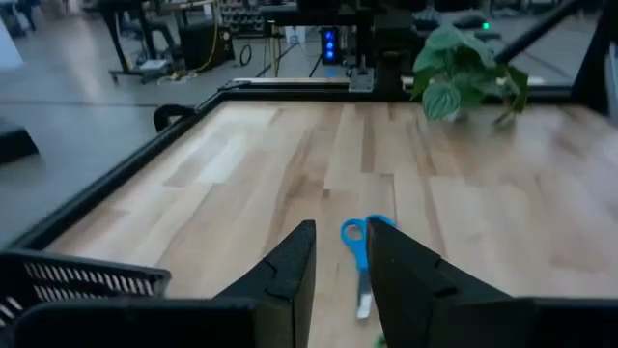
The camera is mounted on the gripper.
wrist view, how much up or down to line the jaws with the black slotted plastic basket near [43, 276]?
10.3 cm down
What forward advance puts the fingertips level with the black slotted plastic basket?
10.6 cm
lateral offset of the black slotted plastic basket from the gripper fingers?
22.3 cm to the left
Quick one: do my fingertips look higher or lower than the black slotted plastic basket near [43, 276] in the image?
higher
